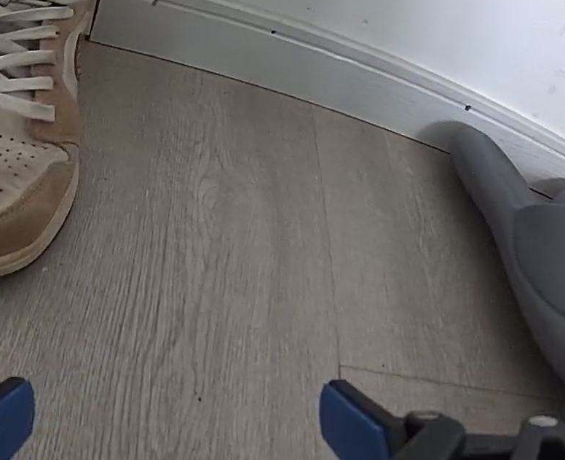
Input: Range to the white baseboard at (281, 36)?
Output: approx. 40.8 cm
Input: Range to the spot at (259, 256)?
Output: approx. 32.3 cm
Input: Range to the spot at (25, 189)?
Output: approx. 22.9 cm
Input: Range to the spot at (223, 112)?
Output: approx. 40.1 cm
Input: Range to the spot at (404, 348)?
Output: approx. 32.5 cm
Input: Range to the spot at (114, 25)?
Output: approx. 38.7 cm
